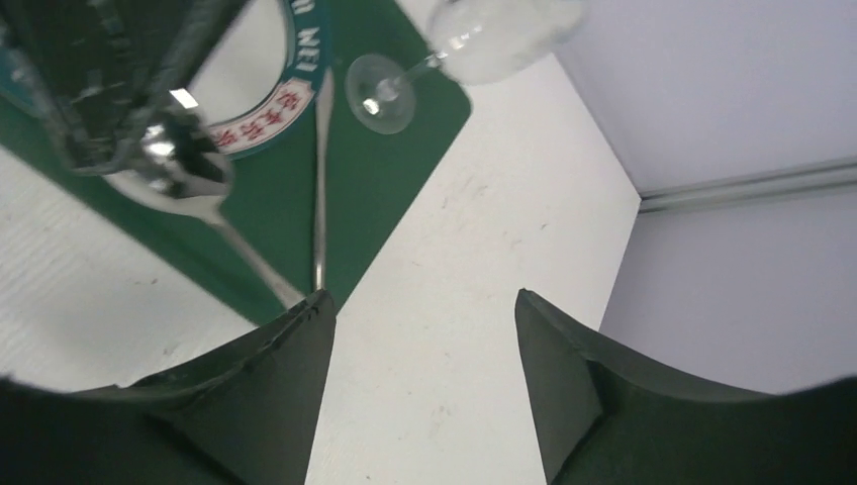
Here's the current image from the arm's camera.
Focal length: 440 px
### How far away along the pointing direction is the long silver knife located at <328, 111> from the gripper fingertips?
approx. 22 cm

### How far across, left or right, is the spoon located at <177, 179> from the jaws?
8 cm to the left

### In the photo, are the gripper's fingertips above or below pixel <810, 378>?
above

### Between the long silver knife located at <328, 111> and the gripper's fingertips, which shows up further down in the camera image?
the gripper's fingertips

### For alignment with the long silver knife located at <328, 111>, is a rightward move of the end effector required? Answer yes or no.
no

